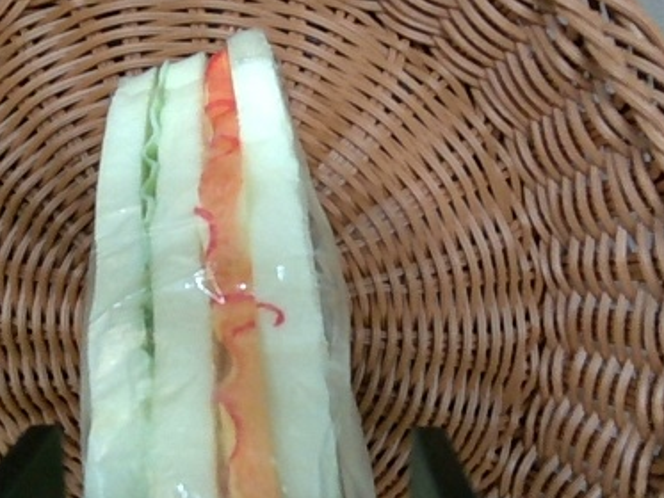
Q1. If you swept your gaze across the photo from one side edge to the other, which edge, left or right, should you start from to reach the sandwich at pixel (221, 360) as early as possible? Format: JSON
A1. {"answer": "left"}

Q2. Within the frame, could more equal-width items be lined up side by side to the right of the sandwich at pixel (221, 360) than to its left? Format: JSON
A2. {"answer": "yes"}

